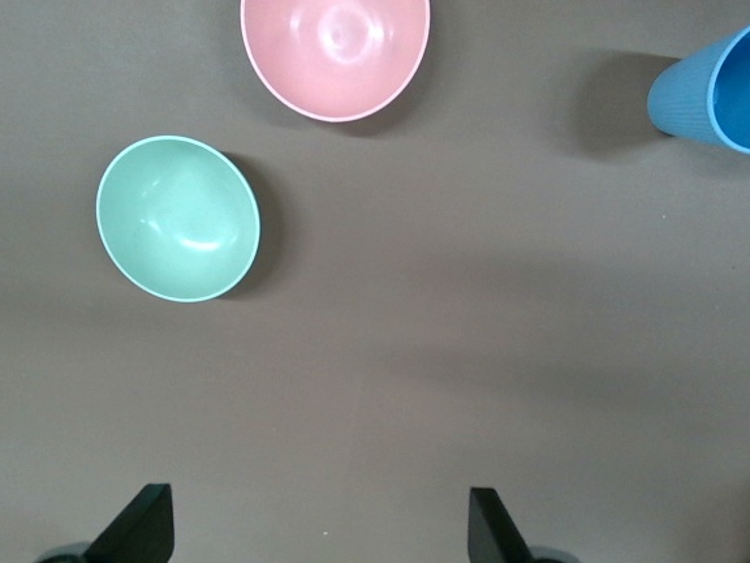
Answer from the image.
1. The pale green bowl located at [176, 216] is the goal: which vertical direction on screen gets the pink bowl located at [336, 54] there?
down
2. Compared to the pink bowl located at [336, 54], does the pale green bowl located at [176, 216] lie to the left or the right in this wrist-camera image?
left
